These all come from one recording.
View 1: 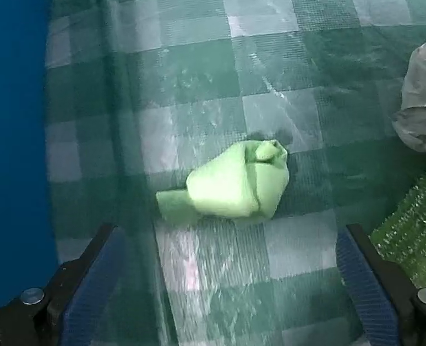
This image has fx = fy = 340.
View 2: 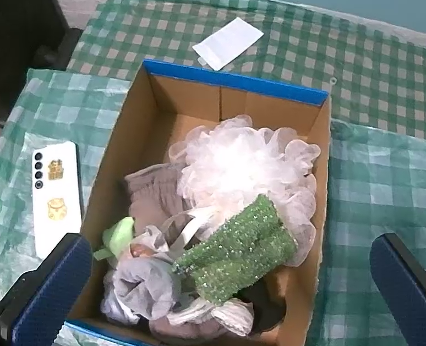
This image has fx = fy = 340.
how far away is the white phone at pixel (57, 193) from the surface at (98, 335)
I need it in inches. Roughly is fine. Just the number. 9
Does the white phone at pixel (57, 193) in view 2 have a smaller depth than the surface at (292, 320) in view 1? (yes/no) no
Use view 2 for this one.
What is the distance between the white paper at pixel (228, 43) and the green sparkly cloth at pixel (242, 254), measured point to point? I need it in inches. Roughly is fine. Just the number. 31
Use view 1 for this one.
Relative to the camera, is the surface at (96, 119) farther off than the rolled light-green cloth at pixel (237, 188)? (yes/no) yes
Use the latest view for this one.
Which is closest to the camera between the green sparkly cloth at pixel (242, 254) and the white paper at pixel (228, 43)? green sparkly cloth
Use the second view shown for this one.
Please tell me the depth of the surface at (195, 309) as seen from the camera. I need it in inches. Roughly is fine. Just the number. 12
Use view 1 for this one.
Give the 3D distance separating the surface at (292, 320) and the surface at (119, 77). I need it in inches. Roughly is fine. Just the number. 6
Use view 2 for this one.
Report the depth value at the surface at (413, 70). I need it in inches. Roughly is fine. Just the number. 35
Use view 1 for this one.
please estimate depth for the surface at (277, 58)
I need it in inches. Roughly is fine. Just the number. 6
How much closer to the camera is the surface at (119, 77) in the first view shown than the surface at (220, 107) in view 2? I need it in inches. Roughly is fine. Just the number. 11
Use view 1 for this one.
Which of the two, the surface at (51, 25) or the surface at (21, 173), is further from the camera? surface at (51, 25)
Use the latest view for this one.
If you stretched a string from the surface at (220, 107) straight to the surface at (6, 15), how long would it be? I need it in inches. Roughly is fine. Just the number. 36
